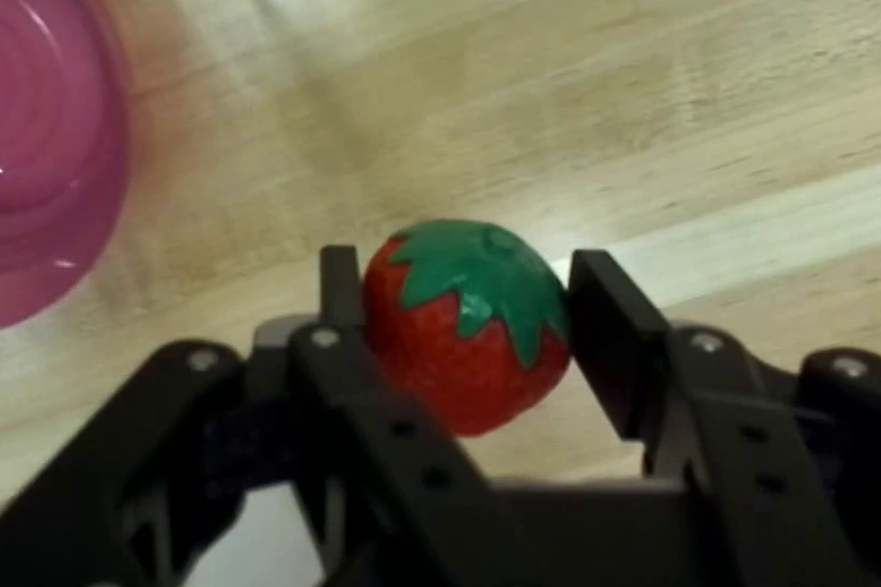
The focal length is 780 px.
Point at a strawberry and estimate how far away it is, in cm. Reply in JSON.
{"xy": [467, 327], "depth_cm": 14.4}
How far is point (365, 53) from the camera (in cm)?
22.0
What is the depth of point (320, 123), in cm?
22.8
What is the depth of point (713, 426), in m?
0.096
